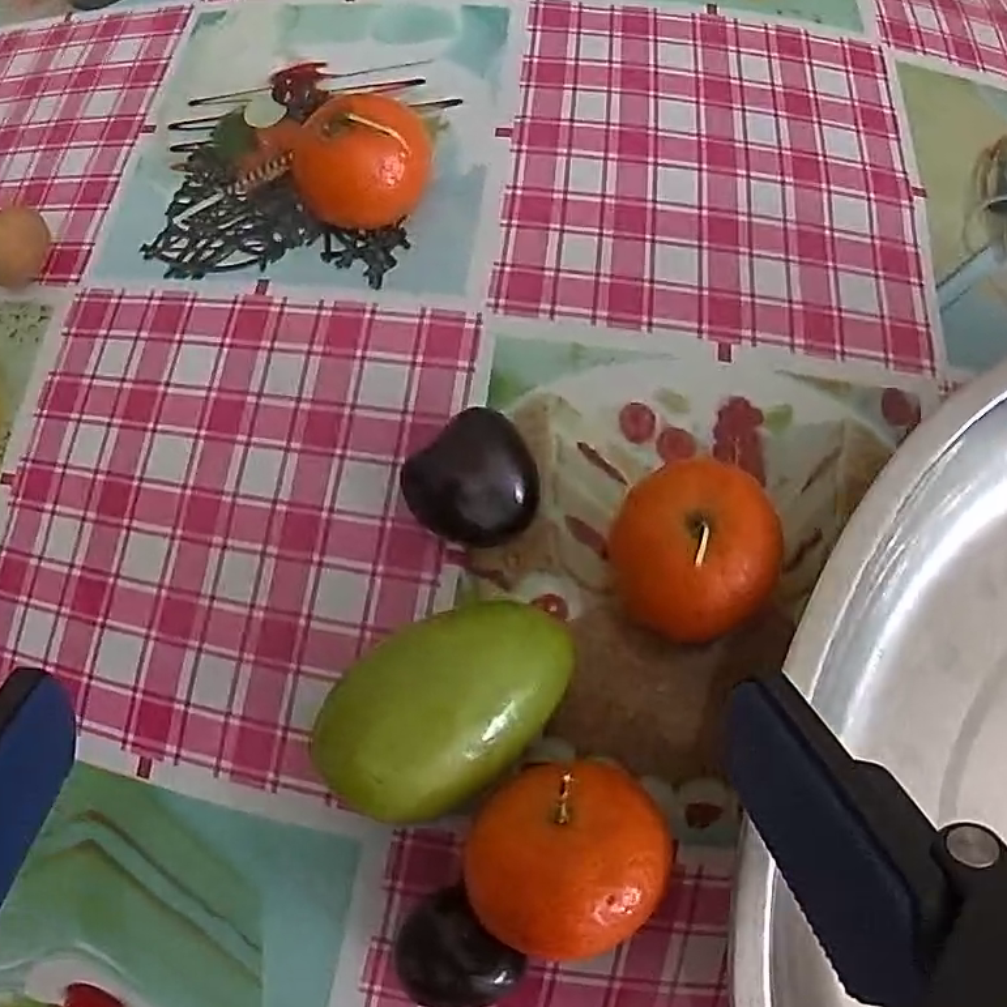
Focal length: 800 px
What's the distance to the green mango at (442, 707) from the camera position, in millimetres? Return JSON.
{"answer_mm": 141}
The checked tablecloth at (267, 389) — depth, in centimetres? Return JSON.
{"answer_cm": 20.3}
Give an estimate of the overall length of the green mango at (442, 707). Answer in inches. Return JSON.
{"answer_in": 2.1}
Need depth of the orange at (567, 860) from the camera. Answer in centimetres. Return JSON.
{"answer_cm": 12.6}
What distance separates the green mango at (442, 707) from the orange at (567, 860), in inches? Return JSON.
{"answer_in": 1.4}
